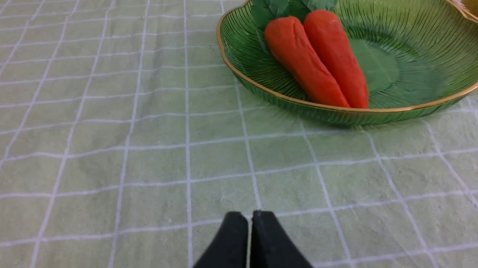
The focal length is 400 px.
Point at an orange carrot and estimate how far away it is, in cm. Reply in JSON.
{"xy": [325, 30], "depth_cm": 37.2}
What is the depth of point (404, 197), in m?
0.271
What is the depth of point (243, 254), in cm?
9.2
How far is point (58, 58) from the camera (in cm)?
41.9
